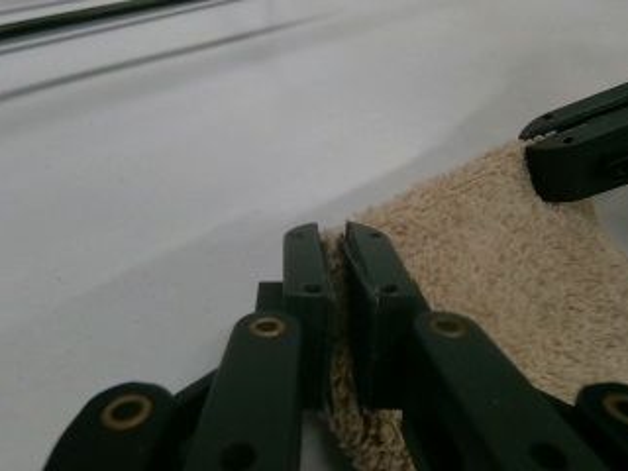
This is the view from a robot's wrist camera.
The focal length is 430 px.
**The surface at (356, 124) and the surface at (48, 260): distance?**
4.6 inches

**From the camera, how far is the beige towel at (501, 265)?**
5.3 inches

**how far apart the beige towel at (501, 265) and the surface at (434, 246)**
0.9 inches

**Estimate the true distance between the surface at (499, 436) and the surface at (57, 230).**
4.6 inches

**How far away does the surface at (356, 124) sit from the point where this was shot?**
6.7 inches

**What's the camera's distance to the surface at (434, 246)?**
5.2 inches

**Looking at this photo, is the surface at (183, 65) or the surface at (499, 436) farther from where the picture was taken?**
the surface at (183, 65)

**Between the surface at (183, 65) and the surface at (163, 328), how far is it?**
4.0 inches

